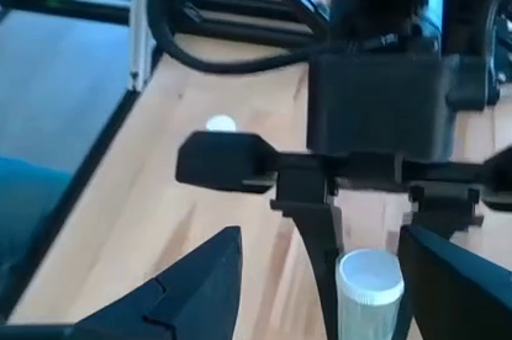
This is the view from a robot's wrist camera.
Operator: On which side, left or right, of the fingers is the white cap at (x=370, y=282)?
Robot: right
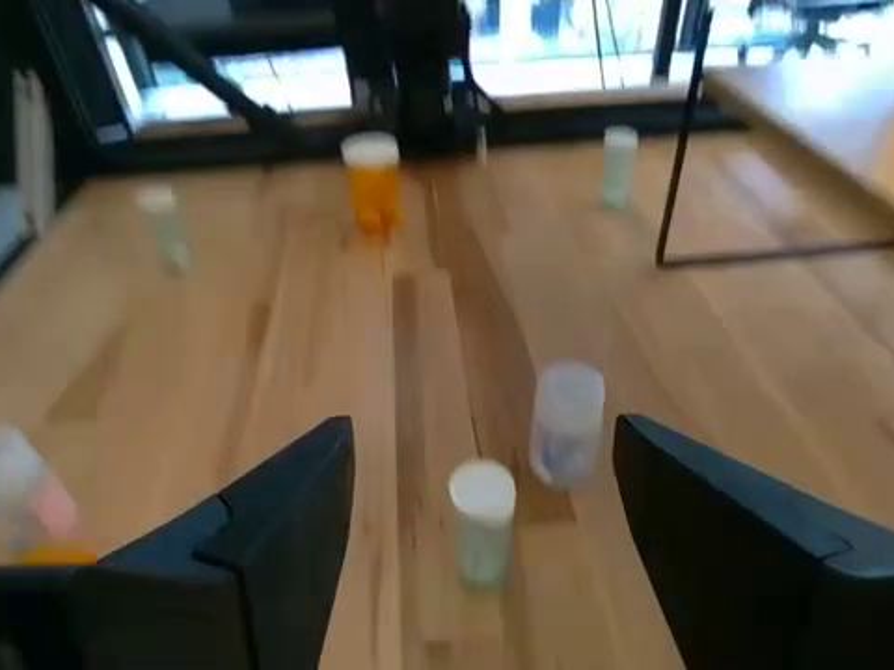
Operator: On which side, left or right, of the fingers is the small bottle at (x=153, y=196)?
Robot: left
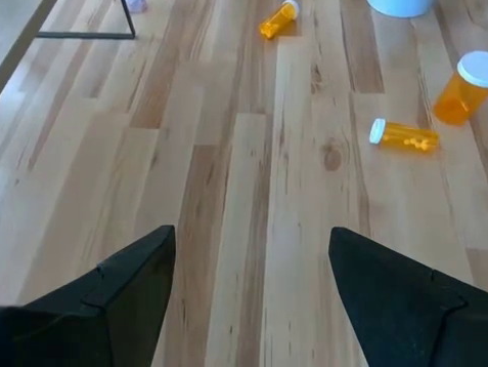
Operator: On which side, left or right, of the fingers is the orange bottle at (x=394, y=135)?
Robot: right
